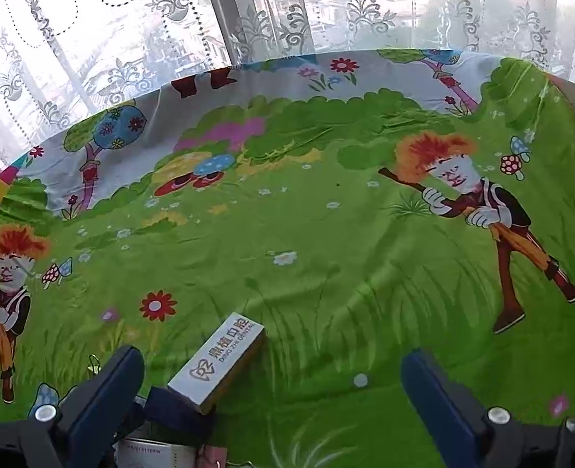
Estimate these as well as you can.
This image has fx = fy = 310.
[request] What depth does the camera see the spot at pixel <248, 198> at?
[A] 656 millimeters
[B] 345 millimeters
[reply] B
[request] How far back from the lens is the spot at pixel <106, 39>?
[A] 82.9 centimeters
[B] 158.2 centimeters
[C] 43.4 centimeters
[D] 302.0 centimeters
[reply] C
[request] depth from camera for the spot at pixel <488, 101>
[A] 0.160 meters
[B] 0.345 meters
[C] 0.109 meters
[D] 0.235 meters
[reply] B
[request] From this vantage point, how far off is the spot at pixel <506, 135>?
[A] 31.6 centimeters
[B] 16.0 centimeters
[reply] A
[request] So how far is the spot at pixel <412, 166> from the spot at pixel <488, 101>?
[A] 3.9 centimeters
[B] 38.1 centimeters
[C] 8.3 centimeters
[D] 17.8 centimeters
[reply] D
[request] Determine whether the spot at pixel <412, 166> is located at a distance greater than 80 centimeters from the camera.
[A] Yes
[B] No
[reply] B
